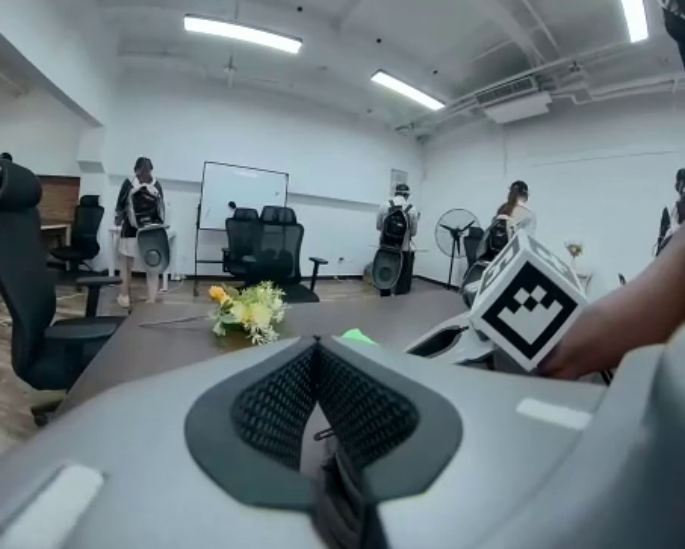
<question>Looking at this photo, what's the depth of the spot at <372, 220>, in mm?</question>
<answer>4154 millimeters</answer>
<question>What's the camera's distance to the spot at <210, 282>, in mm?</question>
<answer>2930 millimeters</answer>
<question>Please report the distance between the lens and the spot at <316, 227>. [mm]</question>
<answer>3642 millimeters</answer>
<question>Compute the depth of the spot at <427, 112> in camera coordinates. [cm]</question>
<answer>320.0 centimeters</answer>
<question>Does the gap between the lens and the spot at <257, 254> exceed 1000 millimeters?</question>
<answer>Yes</answer>
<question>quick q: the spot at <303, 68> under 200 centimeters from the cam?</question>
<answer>No</answer>
